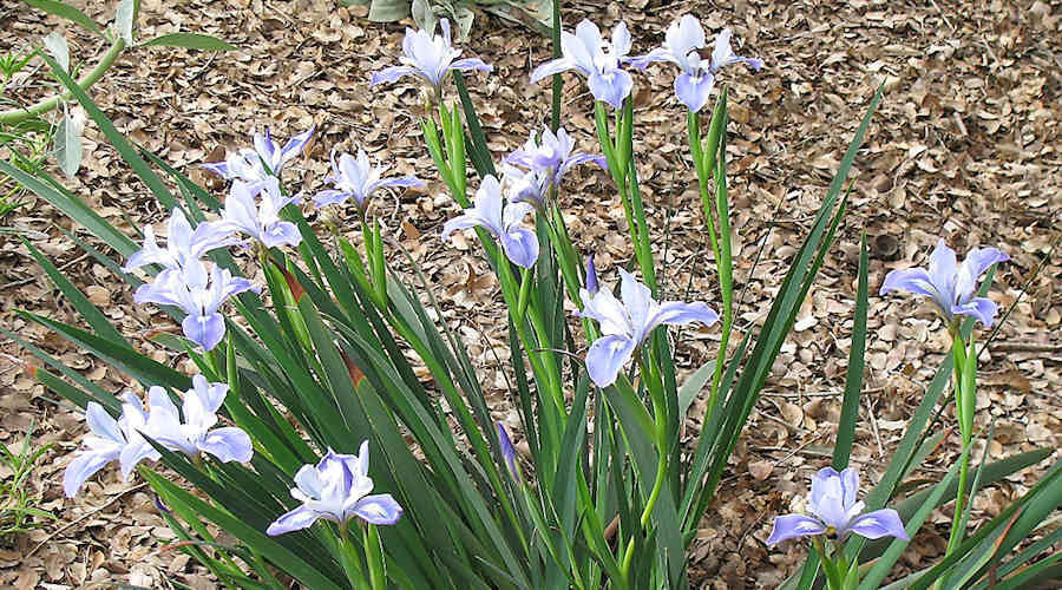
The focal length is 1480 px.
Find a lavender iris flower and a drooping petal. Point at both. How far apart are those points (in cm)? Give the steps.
Lavender iris flower: at (630, 323), depth ≈ 89.4 cm
Drooping petal: at (681, 314), depth ≈ 88.3 cm
Difference across the image ≈ 3.0 cm
Depth difference = 89.4 − 88.3 = 1.1 cm
Distance = √(difference across the image² + depth difference²) = √(3.0² + 1.1²) = 3.2 cm
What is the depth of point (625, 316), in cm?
89.3
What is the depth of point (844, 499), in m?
0.880
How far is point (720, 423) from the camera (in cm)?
124.4
